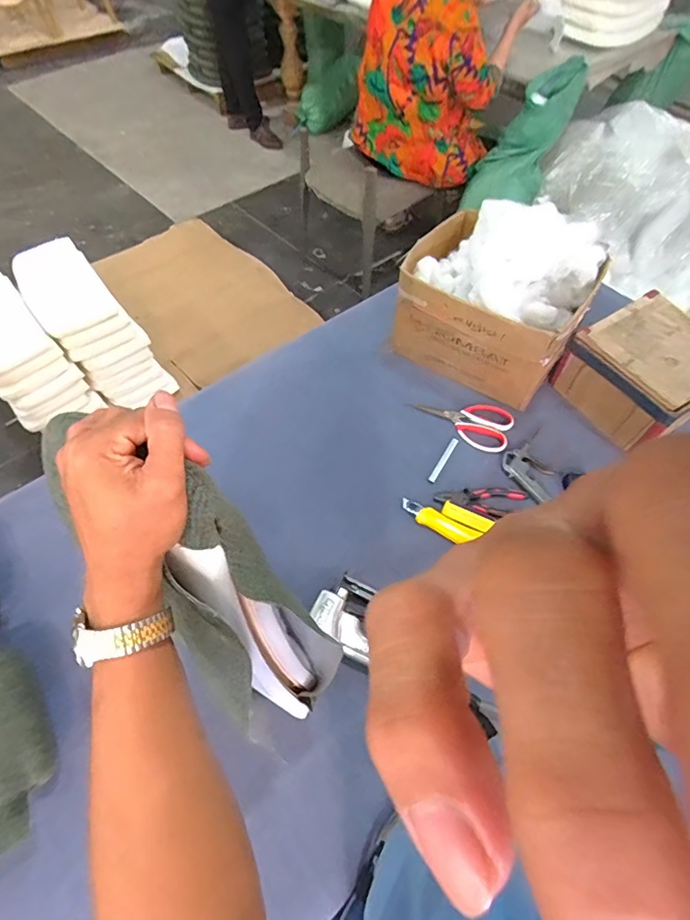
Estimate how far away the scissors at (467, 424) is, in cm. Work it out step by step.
Edges: (412, 404), (511, 428)
Physical span parallel to the image plane ≈ 18.6 cm
Apparent span = √((511 − 412)² + (428 − 404)²) = 102 px
Focal length ≈ 470 px
Distance from the camera = focal length × physical span / apparent span = 470 × 18.6 / 102 = 85.7 cm
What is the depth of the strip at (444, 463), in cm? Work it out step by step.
Edges: (457, 438), (429, 483)
Physical span parallel to the image plane ≈ 9.1 cm
Apparent span = √((457 − 429)² + (483 − 438)²) = 53 px
Distance from the camera = focal length × physical span / apparent span = 470 × 9.1 / 53 = 80.7 cm
